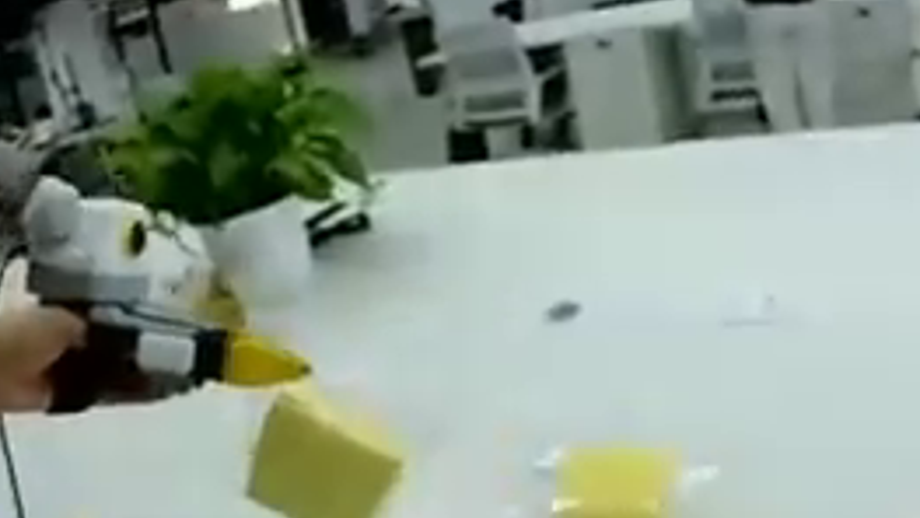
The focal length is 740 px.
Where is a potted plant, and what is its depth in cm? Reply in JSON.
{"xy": [253, 145], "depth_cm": 90.4}
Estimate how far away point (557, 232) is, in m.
0.98
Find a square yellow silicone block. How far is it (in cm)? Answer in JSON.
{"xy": [613, 491], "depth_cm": 43.1}
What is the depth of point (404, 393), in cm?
67.7
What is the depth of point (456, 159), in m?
4.08
